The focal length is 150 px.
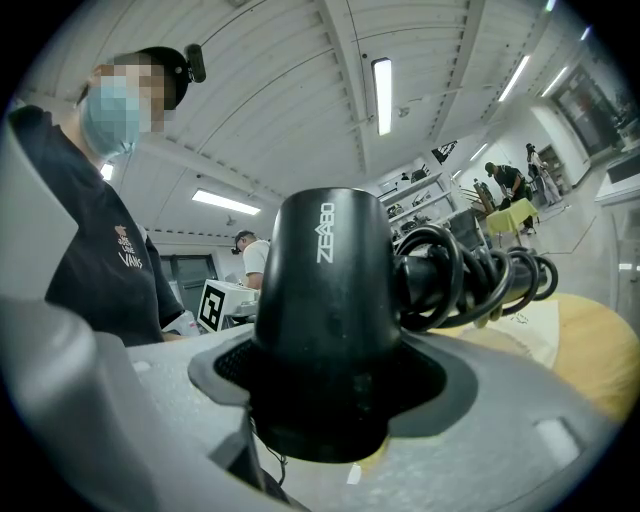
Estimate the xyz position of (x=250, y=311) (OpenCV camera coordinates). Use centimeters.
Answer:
(-9.8, 8.1, 18.7)

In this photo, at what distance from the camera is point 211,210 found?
8.234ft

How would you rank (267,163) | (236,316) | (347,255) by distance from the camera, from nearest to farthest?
(347,255), (236,316), (267,163)

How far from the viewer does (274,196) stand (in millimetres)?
3006

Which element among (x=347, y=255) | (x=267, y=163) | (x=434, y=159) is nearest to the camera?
(x=347, y=255)

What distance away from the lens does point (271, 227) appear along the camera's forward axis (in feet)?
14.567

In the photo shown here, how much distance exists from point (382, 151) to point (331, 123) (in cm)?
169.4

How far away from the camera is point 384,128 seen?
1803 millimetres

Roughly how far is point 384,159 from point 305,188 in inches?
81.75

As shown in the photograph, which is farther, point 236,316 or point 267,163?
point 267,163

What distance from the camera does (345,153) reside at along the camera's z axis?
2.708m

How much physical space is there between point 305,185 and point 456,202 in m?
3.473

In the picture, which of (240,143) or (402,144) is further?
(402,144)

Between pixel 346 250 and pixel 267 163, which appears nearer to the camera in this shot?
pixel 346 250

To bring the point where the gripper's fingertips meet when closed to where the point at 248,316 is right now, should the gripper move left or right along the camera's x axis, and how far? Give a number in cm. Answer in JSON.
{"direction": "left", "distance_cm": 9.1}

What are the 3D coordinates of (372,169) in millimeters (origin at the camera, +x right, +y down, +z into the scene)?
(1221, -2020, 3360)

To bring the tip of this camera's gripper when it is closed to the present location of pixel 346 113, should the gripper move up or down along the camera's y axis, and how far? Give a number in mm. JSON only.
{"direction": "up", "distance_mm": 2108}

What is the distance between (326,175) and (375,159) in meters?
1.277

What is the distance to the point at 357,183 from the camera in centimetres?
357.5

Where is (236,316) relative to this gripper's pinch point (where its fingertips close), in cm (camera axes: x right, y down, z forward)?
(-10.3, 3.0, 6.4)

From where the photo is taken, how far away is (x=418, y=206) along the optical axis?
101.22 inches

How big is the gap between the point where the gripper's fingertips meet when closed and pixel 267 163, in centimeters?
271.4

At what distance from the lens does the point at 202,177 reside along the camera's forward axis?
5.738 ft

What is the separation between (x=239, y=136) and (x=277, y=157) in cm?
73.2

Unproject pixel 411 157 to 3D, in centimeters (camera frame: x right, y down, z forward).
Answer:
(222.6, -236.6, 312.6)

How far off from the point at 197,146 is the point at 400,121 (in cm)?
335.5

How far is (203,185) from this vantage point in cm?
188.6
